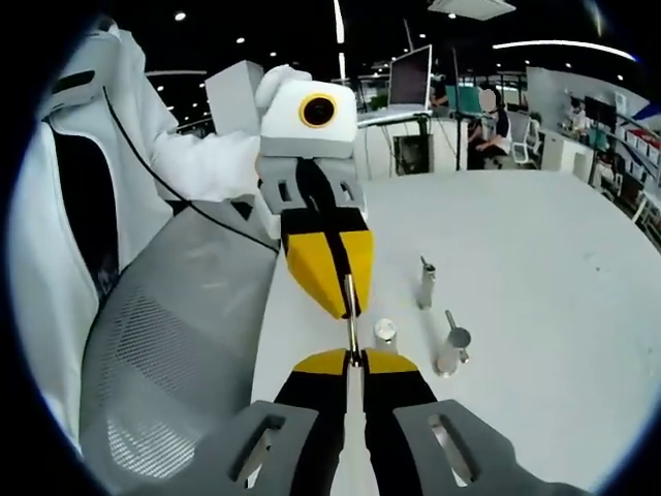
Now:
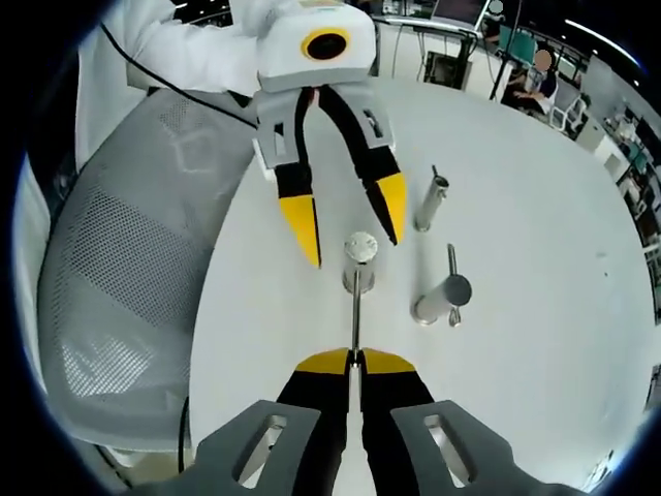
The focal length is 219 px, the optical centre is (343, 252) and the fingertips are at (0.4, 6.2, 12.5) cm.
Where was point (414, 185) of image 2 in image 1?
[411, 275]
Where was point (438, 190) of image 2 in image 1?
[428, 274]
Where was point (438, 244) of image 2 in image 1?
[440, 314]
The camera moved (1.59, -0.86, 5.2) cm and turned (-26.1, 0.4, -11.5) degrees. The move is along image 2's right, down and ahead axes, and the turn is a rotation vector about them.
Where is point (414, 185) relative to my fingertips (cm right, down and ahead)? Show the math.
Same point in image 1: (411, 275)
Lens distortion: small
Corrected for the turn = (411, 275) rotated by (26.1, -0.4, 11.5) degrees = (416, 187)
Disparity in x = 416 − 414 = 2 px, too small to triangulate
Depth ≈ 22.8 cm
Right of the camera ≈ 8.0 cm
Down from the camera ≈ -7.5 cm
From the fingertips = (right, down, depth) − fingertips = (8.0, -7.5, 22.8) − (0.4, 6.2, 12.5) = (7.6, -13.7, 10.3) cm
Is that point where the fingertips would close? no
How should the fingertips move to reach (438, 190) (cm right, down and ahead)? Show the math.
Same point in image 1: (428, 274)
Lens distortion: small
Corrected for the turn = (428, 274) rotated by (26.1, -0.4, 11.5) degrees = (434, 189)
Disparity in x = 434 − 438 = -4 px, too small to triangulate
Depth ≈ 15.0 cm
Right of the camera ≈ 7.2 cm
Down from the camera ≈ -4.7 cm
From the fingertips = (right, down, depth) − fingertips = (7.2, -4.7, 15.0) − (0.4, 6.2, 12.5) = (6.8, -10.9, 2.5) cm
Is that point where the fingertips would close? no
